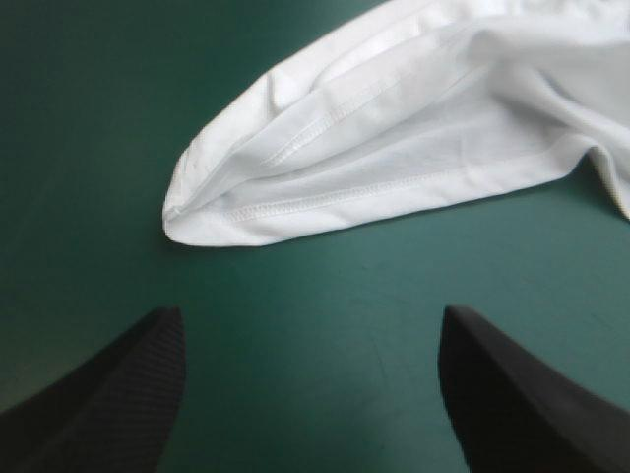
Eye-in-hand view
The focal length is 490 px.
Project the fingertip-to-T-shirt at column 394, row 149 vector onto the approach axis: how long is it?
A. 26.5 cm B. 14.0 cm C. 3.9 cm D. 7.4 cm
B
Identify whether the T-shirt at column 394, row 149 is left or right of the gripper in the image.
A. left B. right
B
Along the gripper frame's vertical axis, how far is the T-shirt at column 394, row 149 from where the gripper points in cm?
Up: 1.5 cm.
